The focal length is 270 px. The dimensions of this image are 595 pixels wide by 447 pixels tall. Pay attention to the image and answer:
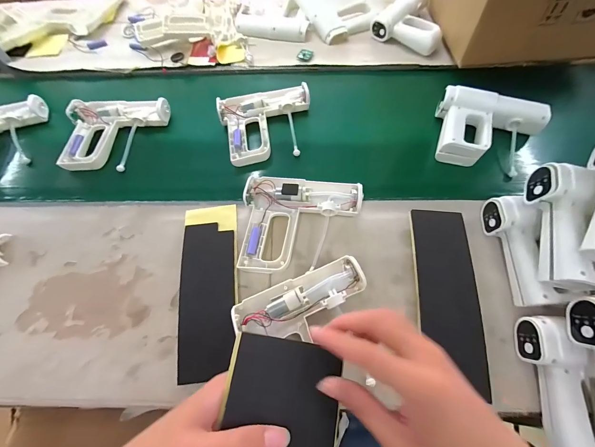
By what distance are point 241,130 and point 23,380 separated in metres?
0.581

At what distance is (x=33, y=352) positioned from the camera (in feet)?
1.450

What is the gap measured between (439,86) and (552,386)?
0.646 metres

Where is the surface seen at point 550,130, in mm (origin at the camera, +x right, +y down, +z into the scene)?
(1171, -429, 1257)

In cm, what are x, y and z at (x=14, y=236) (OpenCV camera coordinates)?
(-53.1, 2.4, 50.8)

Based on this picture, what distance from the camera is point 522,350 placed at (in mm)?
398

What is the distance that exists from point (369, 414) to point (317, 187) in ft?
1.294

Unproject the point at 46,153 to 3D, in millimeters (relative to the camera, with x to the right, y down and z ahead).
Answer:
(-653, -183, 705)

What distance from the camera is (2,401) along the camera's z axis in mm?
420

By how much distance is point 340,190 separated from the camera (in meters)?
0.523

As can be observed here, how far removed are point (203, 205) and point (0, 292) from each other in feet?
1.217

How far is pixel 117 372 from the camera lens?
0.429m

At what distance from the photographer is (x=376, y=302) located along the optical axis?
1.494ft

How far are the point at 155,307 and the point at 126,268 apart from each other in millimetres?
98

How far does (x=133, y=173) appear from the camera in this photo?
0.612m

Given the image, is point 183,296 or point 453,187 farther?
point 453,187

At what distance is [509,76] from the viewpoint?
0.774 metres

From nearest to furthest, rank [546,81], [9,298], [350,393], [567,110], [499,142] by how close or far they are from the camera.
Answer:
[350,393] → [9,298] → [499,142] → [546,81] → [567,110]

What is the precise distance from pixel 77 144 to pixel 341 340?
0.711 meters

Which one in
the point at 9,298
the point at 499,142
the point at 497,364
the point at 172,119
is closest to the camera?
the point at 497,364

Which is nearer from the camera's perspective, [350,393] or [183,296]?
[350,393]

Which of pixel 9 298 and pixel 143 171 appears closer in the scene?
pixel 9 298

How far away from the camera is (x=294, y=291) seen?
1.404 feet
